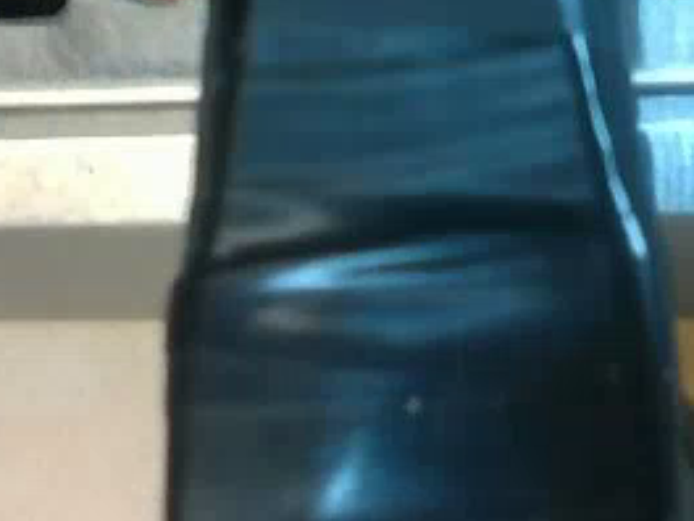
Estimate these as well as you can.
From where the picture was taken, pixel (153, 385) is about 9.6 in away.
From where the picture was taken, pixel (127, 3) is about 7.7 in away.
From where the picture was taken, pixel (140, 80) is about 7.6 in away.
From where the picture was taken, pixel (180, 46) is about 7.6 in away.
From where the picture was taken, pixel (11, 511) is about 9.6 in away.
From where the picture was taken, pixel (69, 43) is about 7.8 in away.
